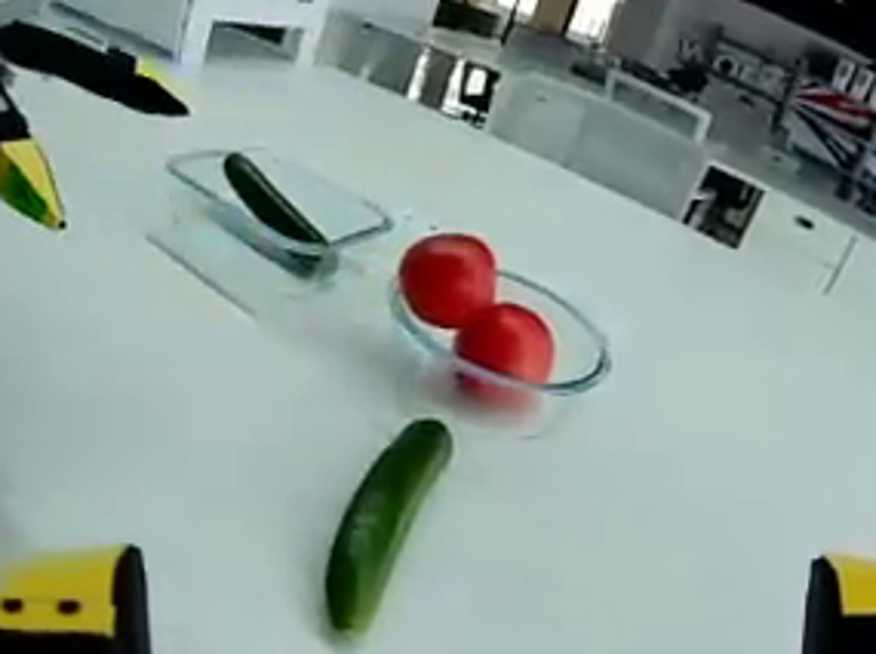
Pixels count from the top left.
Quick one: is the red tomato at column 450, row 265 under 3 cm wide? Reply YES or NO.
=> NO
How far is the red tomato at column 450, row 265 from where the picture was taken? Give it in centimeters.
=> 43.2 cm
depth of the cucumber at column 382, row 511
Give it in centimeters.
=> 30.2 cm
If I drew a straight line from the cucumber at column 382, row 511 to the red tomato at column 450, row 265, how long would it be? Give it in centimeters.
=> 17.9 cm
